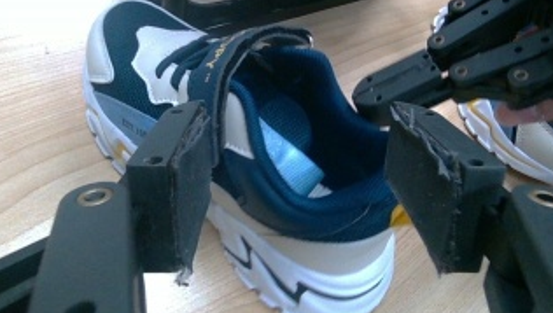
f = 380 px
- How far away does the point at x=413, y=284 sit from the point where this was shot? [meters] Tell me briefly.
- It's roughly 0.231 meters from the lens.
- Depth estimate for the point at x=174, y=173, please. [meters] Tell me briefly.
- Estimated at 0.076 meters.
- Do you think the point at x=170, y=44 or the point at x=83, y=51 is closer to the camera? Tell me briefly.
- Going with the point at x=170, y=44.
